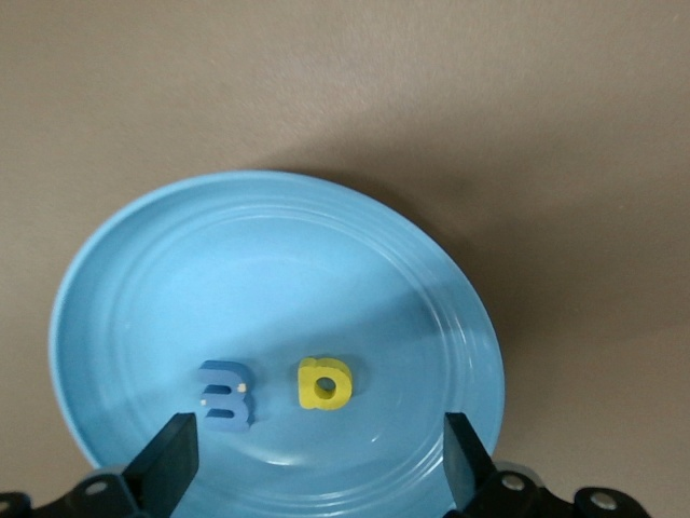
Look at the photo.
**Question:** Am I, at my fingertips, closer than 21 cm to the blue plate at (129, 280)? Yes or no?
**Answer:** yes

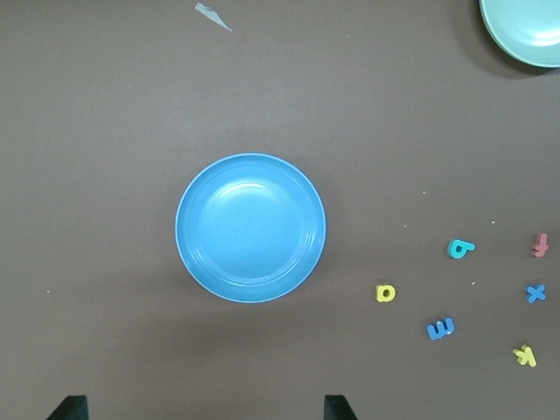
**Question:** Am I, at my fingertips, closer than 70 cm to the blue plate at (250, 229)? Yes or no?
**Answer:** yes

